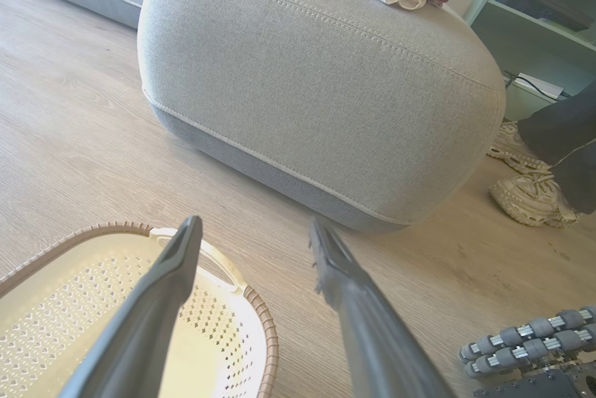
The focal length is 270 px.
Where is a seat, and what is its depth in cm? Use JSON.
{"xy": [321, 94], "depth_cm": 36.8}
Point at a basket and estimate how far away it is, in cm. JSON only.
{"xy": [266, 332], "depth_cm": 24.0}
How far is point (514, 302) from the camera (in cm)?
54.2
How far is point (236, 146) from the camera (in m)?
0.478
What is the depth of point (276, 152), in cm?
44.9
